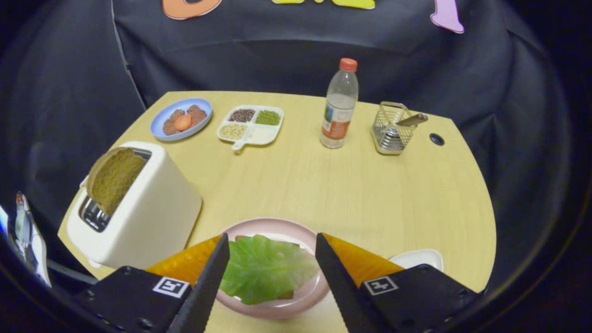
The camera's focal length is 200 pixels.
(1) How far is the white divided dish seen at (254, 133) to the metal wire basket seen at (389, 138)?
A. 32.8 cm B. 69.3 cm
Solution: A
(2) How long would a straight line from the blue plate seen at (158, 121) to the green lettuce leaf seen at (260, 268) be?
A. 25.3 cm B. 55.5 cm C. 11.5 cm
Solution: B
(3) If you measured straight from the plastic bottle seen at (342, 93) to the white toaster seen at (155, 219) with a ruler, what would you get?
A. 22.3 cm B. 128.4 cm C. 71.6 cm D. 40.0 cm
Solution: D
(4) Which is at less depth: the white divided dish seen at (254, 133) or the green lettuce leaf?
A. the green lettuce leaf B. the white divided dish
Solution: A
